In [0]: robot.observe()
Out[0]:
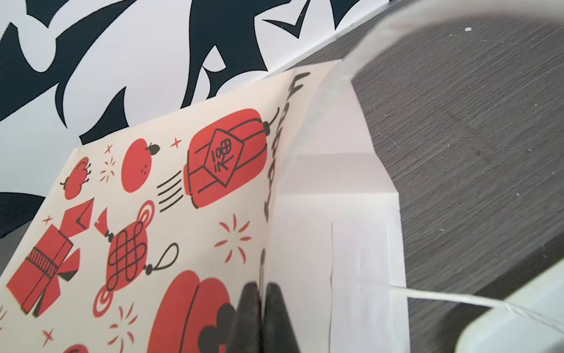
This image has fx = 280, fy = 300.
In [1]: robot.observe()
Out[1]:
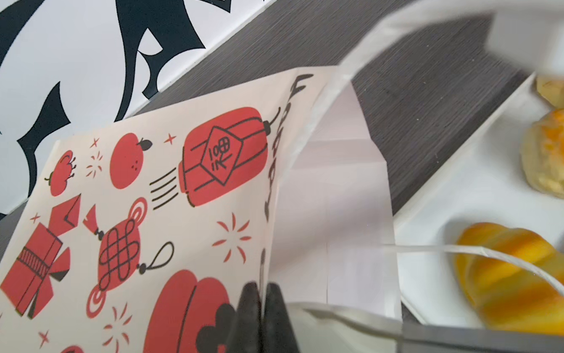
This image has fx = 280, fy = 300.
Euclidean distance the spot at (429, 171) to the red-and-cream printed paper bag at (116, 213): 262 mm
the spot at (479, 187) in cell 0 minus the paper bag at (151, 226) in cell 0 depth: 101 mm
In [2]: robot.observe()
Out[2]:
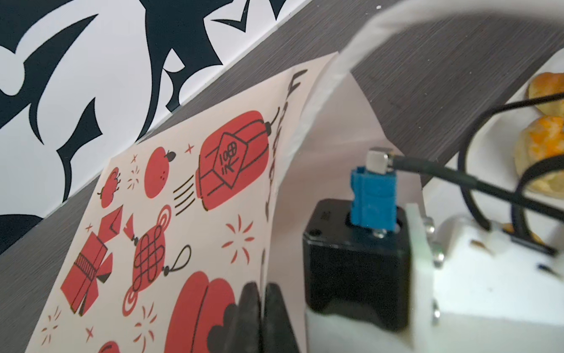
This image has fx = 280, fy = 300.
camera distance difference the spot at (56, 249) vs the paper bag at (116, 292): 208 mm
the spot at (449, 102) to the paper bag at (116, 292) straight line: 358 mm
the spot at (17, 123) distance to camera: 338 mm
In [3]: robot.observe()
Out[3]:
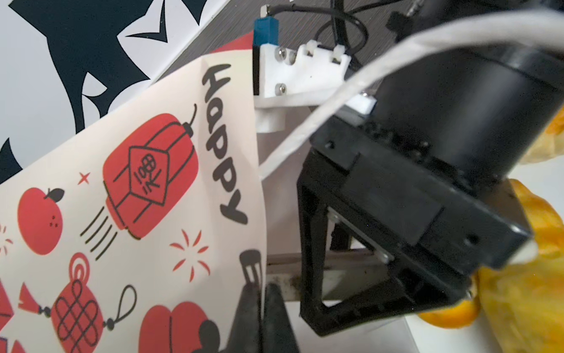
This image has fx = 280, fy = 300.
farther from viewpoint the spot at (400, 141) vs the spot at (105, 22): the spot at (105, 22)
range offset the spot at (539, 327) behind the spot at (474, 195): 93 mm
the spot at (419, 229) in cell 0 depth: 258 mm
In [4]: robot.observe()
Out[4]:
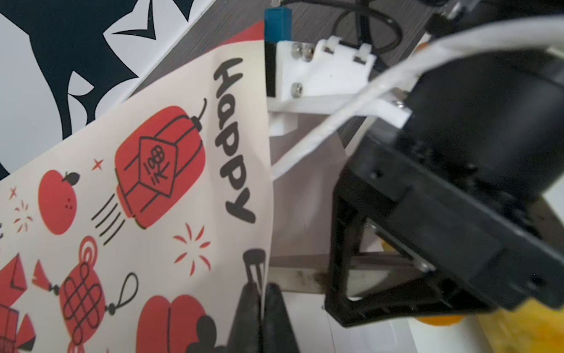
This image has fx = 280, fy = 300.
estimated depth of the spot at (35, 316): 158 mm
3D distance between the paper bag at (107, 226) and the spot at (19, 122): 341 mm
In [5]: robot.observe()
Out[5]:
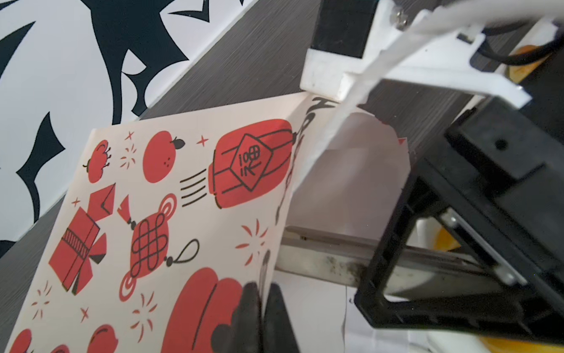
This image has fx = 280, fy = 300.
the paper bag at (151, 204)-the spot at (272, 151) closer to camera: the spot at (272, 151)
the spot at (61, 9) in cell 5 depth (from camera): 287 mm
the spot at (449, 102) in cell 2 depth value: 326 mm
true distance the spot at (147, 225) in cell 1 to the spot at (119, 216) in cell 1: 30 mm
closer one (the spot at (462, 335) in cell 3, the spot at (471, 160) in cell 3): the spot at (471, 160) in cell 3
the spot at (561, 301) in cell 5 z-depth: 95 mm
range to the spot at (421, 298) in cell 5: 147 mm
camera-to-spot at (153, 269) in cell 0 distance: 143 mm
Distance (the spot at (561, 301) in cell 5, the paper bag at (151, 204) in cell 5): 181 mm
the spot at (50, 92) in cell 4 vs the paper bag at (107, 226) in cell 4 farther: the spot at (50, 92) in cell 4
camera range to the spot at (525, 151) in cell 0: 266 mm
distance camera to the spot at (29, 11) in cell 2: 276 mm
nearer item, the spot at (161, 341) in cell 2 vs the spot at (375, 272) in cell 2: the spot at (375, 272) in cell 2
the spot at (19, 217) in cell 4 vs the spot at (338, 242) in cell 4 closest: the spot at (338, 242) in cell 4
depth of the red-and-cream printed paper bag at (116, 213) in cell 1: 169 mm
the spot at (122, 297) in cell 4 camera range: 130 mm
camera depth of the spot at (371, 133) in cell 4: 94 mm
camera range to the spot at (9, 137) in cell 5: 332 mm
